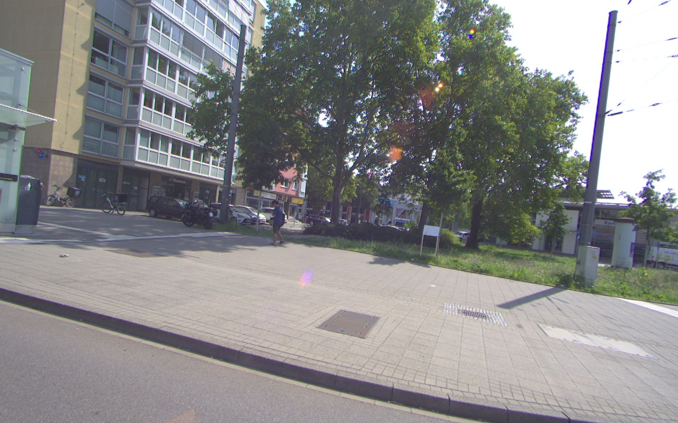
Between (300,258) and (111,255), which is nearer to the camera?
(111,255)

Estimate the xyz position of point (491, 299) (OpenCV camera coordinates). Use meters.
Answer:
(3.65, 2.04, 8.72)

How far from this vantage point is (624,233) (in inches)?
1191

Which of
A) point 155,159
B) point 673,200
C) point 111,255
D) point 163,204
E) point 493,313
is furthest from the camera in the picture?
point 155,159

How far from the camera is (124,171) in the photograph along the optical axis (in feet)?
86.5

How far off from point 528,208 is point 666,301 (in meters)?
23.5

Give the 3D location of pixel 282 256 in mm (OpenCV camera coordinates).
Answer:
(-1772, 1362, 11367)

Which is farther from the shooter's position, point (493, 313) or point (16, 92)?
point (16, 92)

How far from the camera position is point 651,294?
12054 millimetres

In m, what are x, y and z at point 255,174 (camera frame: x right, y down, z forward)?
(-4.26, -1.82, 18.59)

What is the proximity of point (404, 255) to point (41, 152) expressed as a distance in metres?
21.8

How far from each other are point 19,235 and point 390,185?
28.1 m

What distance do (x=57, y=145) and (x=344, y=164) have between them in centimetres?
1901

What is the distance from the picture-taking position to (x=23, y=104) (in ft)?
30.0

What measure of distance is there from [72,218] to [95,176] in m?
10.2

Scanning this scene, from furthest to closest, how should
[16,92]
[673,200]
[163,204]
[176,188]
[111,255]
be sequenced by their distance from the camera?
[176,188]
[163,204]
[673,200]
[16,92]
[111,255]

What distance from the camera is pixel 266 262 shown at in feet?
32.5

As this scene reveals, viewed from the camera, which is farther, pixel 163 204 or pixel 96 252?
pixel 163 204

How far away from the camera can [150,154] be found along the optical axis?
2661 centimetres

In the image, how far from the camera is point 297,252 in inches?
501

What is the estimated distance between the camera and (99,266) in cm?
680

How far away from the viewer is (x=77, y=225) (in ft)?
43.2

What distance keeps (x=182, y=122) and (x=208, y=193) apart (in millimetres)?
7683
